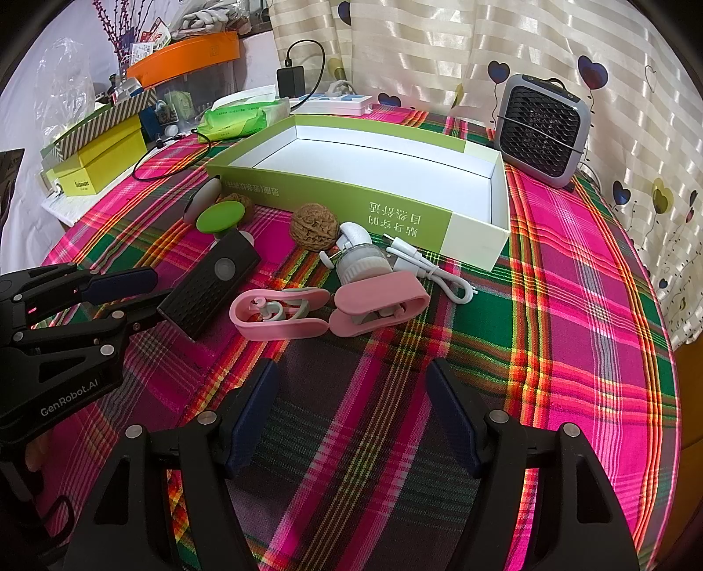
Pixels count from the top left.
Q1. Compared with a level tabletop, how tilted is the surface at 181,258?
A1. 0°

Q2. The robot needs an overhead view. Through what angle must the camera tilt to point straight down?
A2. 39°

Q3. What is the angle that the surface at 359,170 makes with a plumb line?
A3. 89°

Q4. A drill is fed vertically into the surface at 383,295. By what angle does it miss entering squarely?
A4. 6°

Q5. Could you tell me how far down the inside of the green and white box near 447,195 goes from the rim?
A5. 34mm

